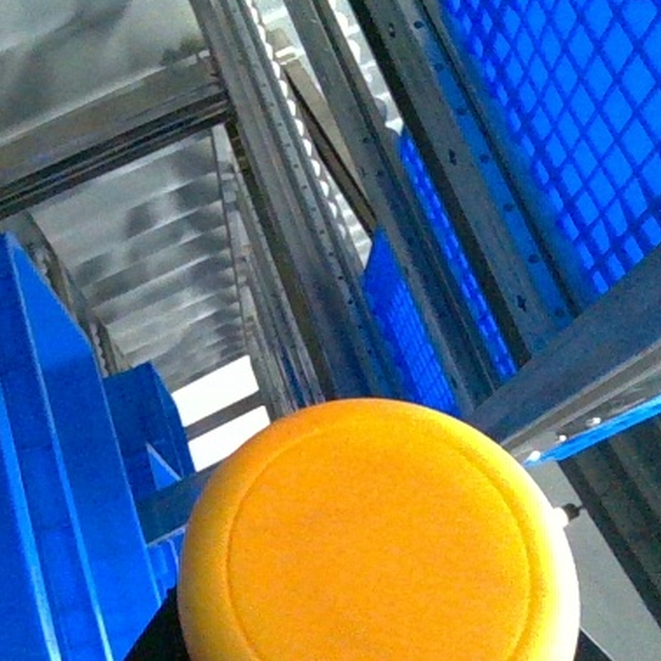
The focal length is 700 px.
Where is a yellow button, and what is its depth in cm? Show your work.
Pixel: (380, 597)
Edges: (181, 567), (576, 627)
Size in pixels = √((576 − 181)² + (627 − 567)²) = 400 px
True size ≈ 3.8 cm
Distance from the camera = focal length × true size ÷ size in pixels = 700 × 3.8 ÷ 400 = 6.7 cm
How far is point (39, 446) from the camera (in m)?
0.568
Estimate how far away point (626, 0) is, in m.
0.308
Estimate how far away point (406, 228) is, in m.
0.626
